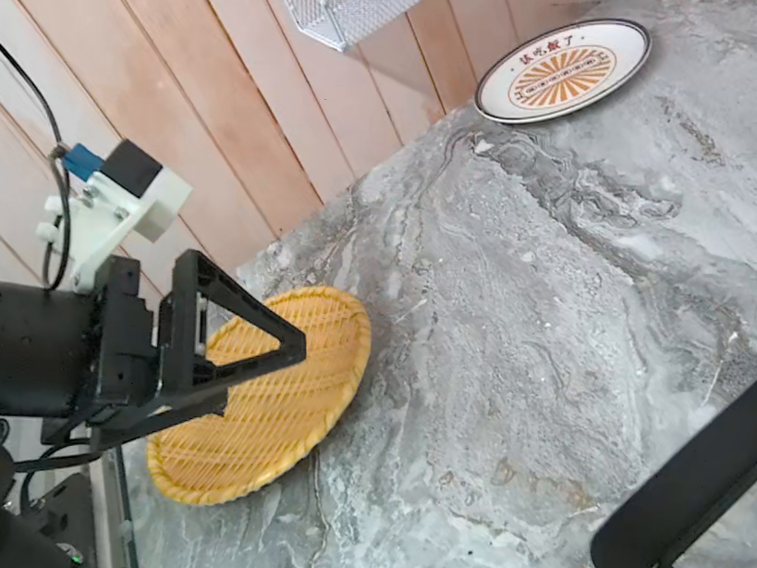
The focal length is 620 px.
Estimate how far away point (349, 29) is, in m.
0.55
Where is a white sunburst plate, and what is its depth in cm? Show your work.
Pixel: (566, 71)
Edges: (475, 106), (650, 36)
Size in pixels = √((650 − 475)² + (106 − 36)²) = 188 px
Actual size ≈ 18.3 cm
Distance = focal length × actual size / size in pixels = 620 × 18.3 / 188 = 60.4 cm
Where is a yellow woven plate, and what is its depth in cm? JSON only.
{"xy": [294, 413], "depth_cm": 42.5}
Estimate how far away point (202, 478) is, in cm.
40.3
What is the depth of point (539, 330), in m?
0.40
